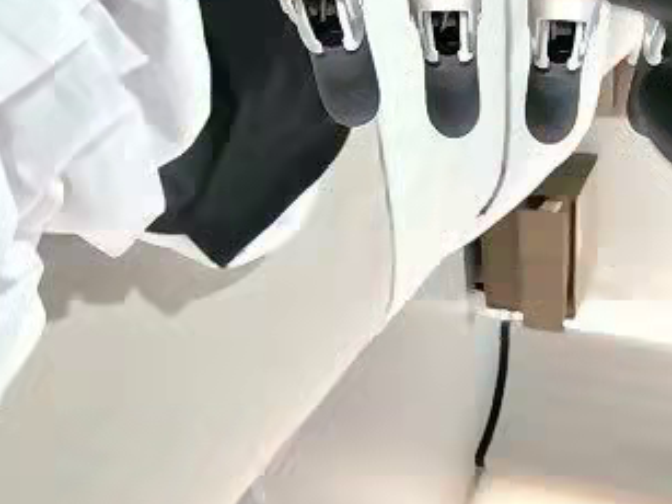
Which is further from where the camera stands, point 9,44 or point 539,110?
point 9,44

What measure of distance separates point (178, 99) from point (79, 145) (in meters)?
0.04

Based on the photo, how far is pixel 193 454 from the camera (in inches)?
19.71

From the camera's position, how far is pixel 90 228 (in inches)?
13.11

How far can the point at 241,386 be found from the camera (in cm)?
52.3

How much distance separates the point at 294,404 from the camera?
0.60m

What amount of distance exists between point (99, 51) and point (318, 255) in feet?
1.01

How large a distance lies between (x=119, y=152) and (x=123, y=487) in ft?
0.79

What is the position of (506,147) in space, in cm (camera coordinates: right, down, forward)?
(24.9, -15.2, 97.0)

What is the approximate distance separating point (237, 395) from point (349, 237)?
0.17m

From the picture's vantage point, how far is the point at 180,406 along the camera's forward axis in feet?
1.56

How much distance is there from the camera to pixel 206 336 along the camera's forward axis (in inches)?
18.93

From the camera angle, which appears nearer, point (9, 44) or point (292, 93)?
point (9, 44)

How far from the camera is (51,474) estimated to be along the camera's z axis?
413 millimetres

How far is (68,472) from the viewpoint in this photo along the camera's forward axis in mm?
421

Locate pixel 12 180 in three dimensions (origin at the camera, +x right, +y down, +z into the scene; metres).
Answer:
(-0.121, -0.027, 0.303)

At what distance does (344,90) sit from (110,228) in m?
0.20

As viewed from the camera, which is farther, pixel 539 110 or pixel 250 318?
pixel 250 318

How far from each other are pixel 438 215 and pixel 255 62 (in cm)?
46.9

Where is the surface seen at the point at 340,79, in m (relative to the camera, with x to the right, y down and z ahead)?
(0.002, -0.039, 0.162)

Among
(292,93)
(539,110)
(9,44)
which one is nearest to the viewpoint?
(539,110)

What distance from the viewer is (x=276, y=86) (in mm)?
359

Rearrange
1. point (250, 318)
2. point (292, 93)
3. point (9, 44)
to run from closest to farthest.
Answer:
point (9, 44), point (292, 93), point (250, 318)
